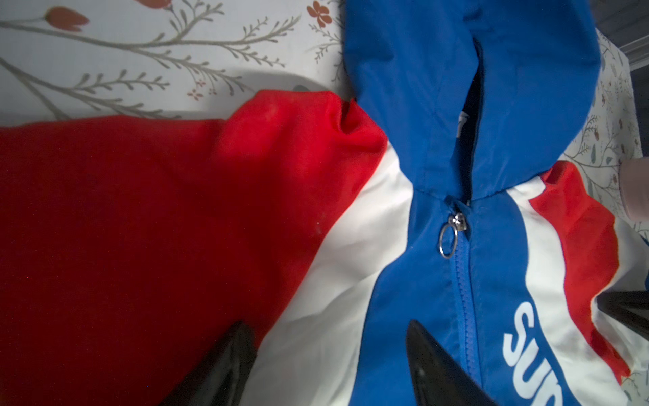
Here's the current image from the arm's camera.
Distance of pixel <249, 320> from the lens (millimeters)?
around 90 mm
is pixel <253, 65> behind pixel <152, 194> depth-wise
yes
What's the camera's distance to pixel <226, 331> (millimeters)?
around 86 mm
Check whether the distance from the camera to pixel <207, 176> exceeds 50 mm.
yes
